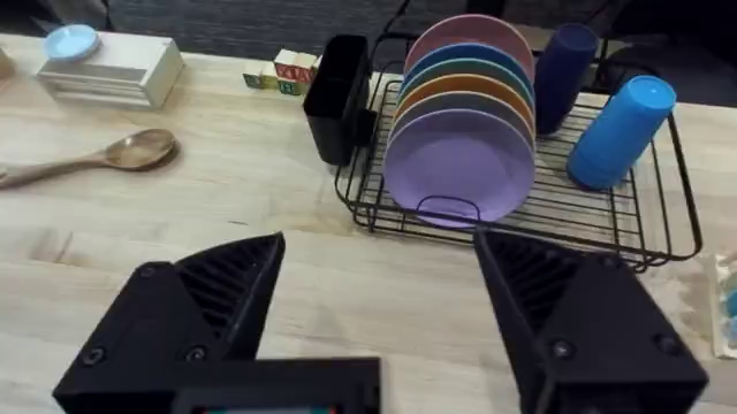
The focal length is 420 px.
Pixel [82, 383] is 38.9 cm above the table.
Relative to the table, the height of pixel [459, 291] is 0.0 cm.
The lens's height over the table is 49.4 cm.
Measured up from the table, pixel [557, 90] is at 10.0 cm.
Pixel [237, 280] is 36.6 cm above the table.
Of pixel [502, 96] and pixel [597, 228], pixel [502, 96] is higher.
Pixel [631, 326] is 38.5 cm above the table.
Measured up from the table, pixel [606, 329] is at 38.5 cm.
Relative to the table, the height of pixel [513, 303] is 37.3 cm.
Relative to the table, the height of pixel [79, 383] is 38.9 cm.
